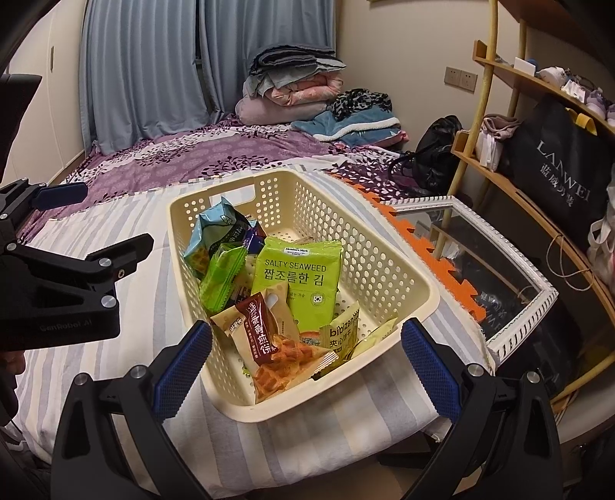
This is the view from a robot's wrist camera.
| true distance the brown-labelled waffle pack @ [268, 339] to pixel [399, 289] | 13 cm |
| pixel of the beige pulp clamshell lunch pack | Beige pulp clamshell lunch pack not visible |
| pixel [438, 370] observed depth | 7 cm |
| the green salty seaweed pack range from camera | 22 cm |
| depth of the cream perforated basket @ [388, 265] | 22 cm |
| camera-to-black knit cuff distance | Not found |
